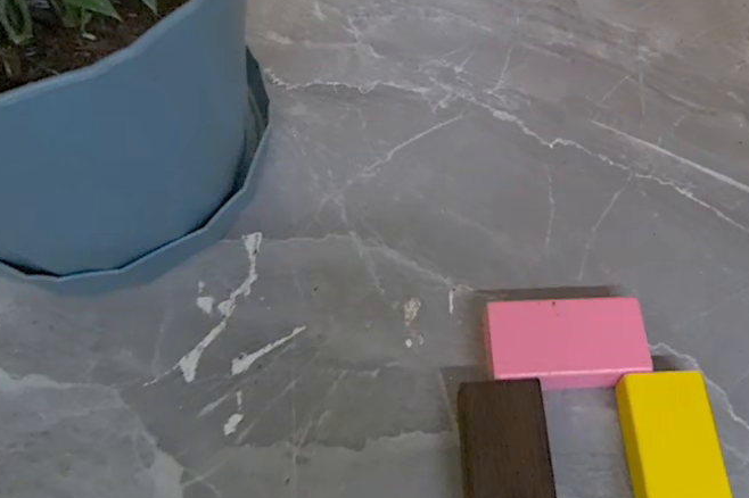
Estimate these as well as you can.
Determine the distance from the top pink block at (574, 342) to the yellow block at (673, 447). Use a full sentence.

The Euclidean distance from the top pink block at (574, 342) to the yellow block at (673, 447) measures 4.7cm.

For this image, determine the depth of the yellow block at (673, 447). Use a full sentence.

The yellow block at (673, 447) sits 26.5cm from the camera.

